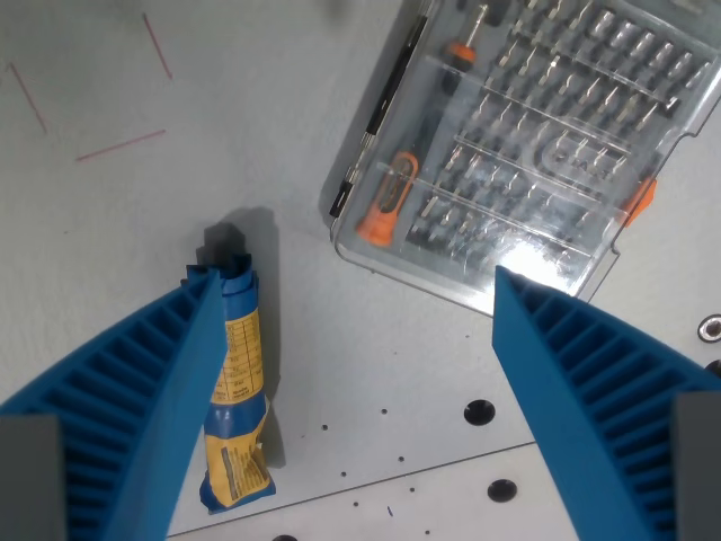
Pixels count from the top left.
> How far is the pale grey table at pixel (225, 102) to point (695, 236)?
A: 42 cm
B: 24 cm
B
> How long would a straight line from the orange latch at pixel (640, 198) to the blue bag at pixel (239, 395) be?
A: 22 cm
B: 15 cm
A
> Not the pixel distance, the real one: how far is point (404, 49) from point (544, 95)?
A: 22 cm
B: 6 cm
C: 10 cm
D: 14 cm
B
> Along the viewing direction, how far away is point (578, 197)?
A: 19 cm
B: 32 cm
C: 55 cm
B
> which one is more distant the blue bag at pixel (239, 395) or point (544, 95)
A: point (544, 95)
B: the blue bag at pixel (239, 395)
B
